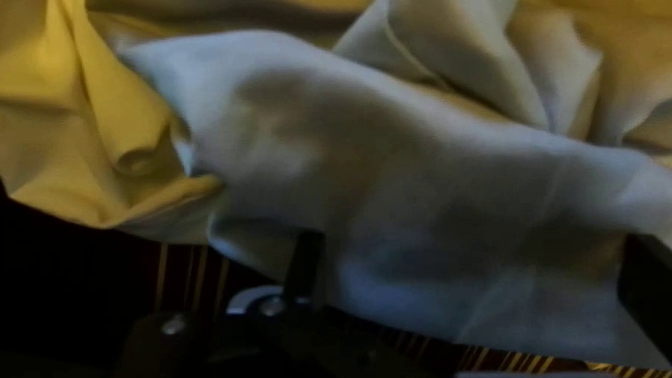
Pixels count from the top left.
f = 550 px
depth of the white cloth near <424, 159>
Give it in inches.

5.3

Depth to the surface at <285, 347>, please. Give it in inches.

4.0

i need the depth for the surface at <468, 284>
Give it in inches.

6.3

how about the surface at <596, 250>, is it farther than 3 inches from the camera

yep

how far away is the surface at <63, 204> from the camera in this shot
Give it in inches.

7.2

